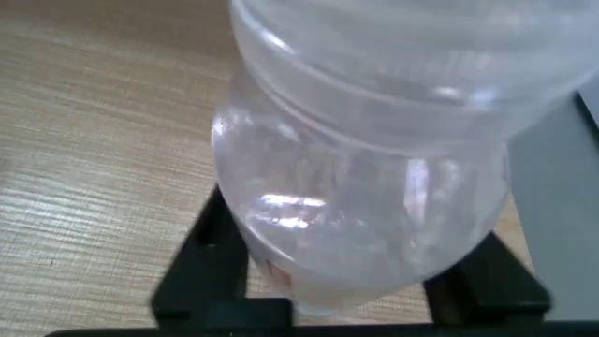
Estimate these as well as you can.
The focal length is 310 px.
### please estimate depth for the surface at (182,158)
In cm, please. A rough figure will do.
22 cm.

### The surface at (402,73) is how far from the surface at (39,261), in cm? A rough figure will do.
27 cm.

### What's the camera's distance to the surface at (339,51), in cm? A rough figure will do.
23 cm.

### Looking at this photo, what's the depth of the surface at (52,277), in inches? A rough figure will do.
7 in.

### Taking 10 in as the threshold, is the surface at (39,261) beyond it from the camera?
No.

